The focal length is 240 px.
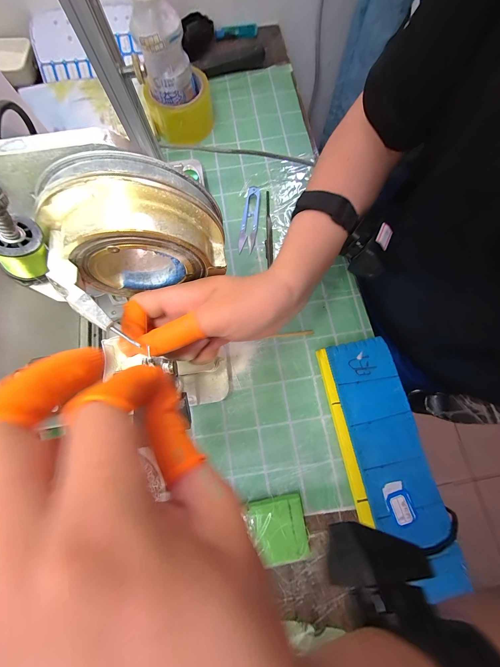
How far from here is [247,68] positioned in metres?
0.419

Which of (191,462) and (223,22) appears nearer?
(191,462)

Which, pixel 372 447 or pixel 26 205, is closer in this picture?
pixel 26 205

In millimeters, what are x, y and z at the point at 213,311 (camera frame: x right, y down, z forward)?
(-26, -16, 174)

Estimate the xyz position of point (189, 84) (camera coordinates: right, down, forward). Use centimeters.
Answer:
(-8.7, -35.6, 34.2)

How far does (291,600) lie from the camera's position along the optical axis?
0.832 feet

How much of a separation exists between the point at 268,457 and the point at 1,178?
317 millimetres

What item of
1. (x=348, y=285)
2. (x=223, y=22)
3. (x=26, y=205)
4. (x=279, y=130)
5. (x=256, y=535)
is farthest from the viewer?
(x=223, y=22)

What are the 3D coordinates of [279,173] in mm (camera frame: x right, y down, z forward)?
(47, -252, 376)

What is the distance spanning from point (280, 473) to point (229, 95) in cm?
58.9

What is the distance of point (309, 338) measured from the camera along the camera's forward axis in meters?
0.314

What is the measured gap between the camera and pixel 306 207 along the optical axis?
0.240 meters

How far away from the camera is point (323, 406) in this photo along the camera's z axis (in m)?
0.292

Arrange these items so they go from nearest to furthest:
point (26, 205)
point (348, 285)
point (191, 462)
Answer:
1. point (191, 462)
2. point (26, 205)
3. point (348, 285)

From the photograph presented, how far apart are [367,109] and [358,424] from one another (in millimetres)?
328

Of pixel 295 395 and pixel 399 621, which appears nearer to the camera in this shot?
pixel 399 621

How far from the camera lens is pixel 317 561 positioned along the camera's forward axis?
0.853 ft

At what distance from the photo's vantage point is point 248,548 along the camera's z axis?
8.3cm

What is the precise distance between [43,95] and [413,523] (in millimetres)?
775

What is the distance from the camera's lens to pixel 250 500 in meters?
0.269

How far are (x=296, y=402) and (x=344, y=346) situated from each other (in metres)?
0.088

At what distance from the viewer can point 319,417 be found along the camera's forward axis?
29.1cm

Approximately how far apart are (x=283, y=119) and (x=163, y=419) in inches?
19.60
